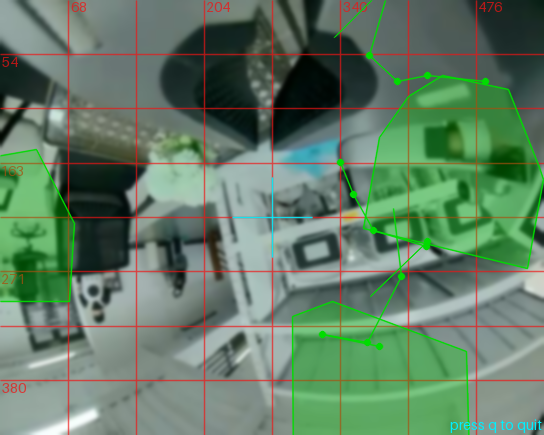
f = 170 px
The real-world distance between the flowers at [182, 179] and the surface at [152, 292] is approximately 433.9 cm.
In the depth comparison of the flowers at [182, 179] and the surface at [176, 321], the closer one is the flowers at [182, 179].
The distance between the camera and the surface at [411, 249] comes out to 61.7 cm.
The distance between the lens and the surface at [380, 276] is 101.9 cm.
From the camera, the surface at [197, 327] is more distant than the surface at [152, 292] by 53.4 cm.
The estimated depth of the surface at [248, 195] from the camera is 129.3 cm.
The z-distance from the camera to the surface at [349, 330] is 56.6 cm.
